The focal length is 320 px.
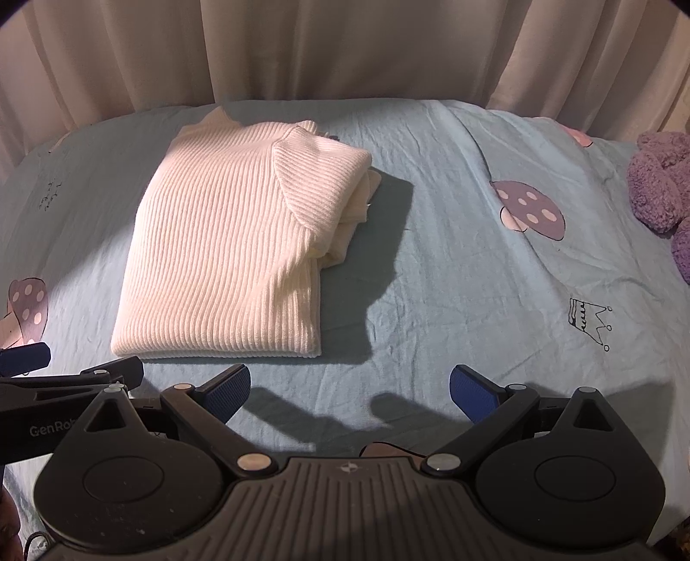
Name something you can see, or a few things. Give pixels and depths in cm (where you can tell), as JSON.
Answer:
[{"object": "purple plush toy", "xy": [660, 190]}, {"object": "sheet", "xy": [453, 281], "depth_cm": 26.2}]

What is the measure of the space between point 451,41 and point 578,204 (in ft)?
1.088

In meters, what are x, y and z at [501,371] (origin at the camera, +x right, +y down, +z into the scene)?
(0.115, 0.062, 0.221)

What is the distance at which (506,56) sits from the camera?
1.291 feet

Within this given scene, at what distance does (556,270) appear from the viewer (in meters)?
0.265

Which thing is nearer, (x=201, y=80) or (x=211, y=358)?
(x=211, y=358)

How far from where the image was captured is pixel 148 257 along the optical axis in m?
0.230

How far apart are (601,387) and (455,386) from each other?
0.643 ft

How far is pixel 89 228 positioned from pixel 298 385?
337mm

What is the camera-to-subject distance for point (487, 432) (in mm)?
66

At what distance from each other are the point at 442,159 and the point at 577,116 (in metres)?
0.417

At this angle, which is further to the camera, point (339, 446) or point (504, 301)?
point (504, 301)

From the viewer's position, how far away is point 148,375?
0.219 metres

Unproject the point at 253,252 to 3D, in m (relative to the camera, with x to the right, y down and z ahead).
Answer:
(-0.069, -0.027, 0.218)

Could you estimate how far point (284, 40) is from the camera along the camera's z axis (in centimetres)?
39.6

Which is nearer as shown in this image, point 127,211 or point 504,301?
point 504,301

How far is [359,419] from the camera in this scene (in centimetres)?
20.8

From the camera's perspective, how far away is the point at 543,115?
472 millimetres
